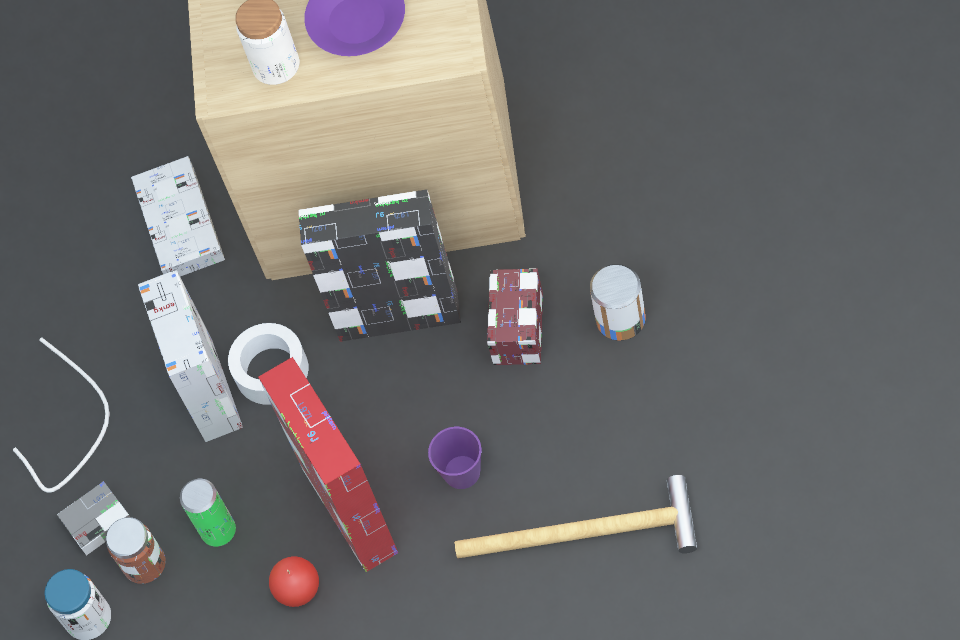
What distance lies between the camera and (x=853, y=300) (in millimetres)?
3589

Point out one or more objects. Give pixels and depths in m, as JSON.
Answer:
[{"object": "jar", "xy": [135, 550], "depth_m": 3.435}]

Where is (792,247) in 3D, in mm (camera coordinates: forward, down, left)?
(3643, -109, -468)

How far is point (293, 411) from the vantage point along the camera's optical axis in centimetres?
326.9

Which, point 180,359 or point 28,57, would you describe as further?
point 28,57

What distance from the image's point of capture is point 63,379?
3.703 m

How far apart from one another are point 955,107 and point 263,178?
3.515ft

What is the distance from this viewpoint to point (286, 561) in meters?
3.450

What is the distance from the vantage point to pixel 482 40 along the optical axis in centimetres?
332.6

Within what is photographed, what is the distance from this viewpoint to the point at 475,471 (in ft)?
11.444

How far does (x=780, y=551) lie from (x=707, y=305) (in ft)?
1.334

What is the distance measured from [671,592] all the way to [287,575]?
0.542 meters

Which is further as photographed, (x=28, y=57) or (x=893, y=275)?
(x=28, y=57)

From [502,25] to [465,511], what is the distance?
0.842 meters

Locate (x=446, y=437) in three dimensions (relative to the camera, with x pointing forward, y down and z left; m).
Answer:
(3.508, 0.169, 0.048)

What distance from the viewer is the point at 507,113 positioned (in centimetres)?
378.0

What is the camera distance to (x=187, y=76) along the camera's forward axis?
3931mm

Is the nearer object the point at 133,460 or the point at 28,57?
the point at 133,460
